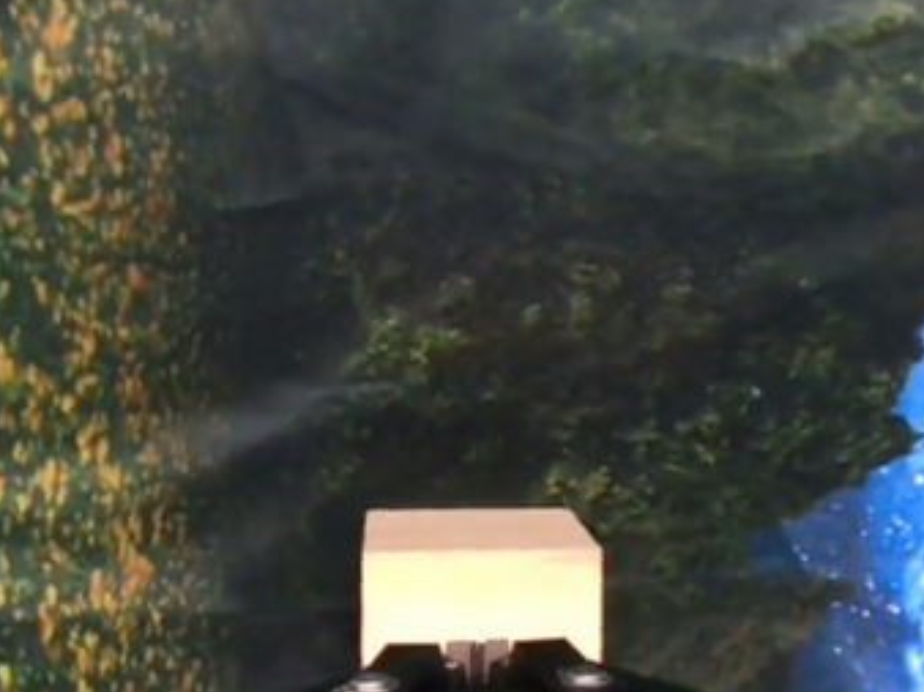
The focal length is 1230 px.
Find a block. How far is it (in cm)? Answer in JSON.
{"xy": [479, 575], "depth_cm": 30.7}
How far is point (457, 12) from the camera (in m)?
0.357
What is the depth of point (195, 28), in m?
0.351
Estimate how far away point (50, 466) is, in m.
0.352
